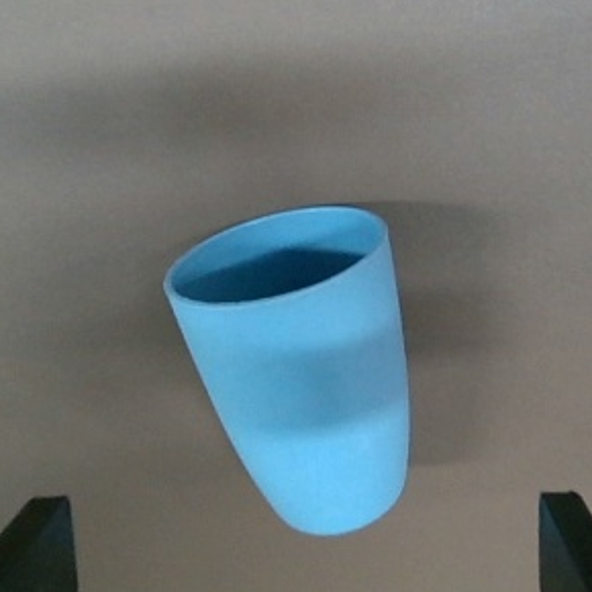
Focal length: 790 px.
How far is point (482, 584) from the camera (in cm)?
36.0
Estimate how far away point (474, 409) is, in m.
0.331
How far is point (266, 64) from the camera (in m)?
0.290
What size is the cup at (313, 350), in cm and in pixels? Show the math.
True size ≈ 12.2 cm
Edges: (258, 218), (381, 514)
Apparent size = √((381 - 258)² + (514 - 218)²) = 321 px
